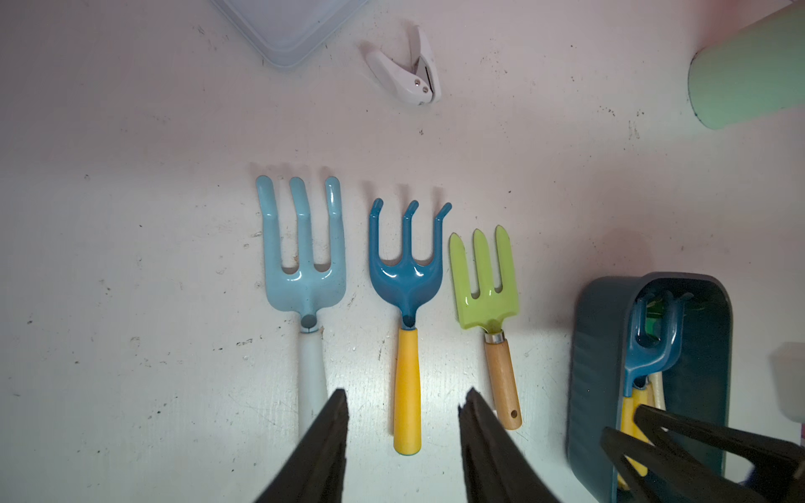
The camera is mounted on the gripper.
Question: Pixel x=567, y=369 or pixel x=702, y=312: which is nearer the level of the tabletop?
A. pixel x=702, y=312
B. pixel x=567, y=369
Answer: B

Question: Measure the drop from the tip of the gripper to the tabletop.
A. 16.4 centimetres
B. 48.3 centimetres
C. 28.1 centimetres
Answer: A

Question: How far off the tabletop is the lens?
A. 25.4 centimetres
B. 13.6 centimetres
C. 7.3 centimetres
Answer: A

